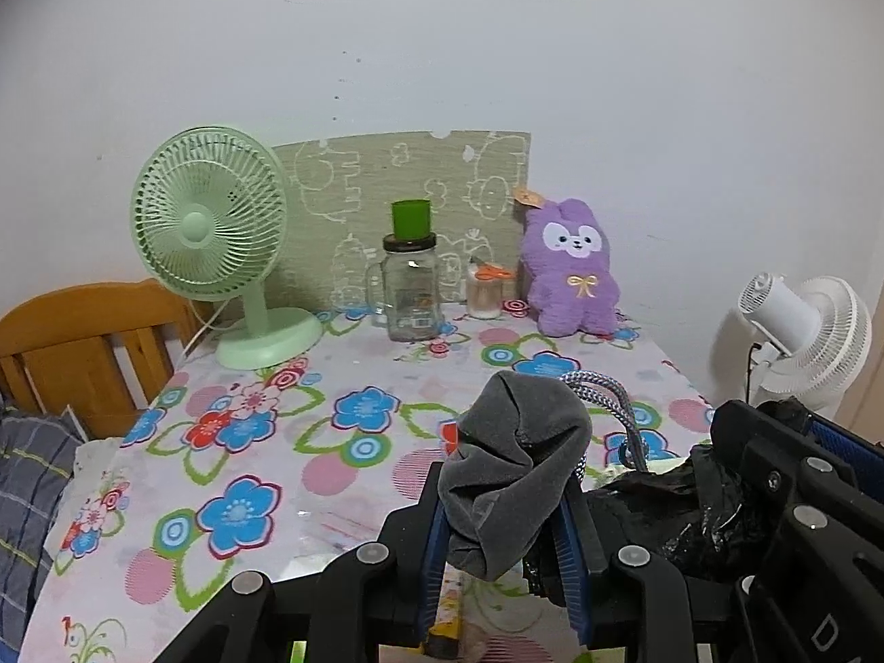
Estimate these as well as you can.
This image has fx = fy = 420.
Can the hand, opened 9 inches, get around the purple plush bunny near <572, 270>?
Yep
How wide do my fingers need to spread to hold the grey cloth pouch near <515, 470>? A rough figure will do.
1 inch
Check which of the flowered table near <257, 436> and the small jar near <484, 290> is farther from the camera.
The small jar
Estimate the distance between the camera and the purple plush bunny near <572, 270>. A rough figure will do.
22 inches
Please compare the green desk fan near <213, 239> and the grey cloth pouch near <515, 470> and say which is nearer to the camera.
The grey cloth pouch
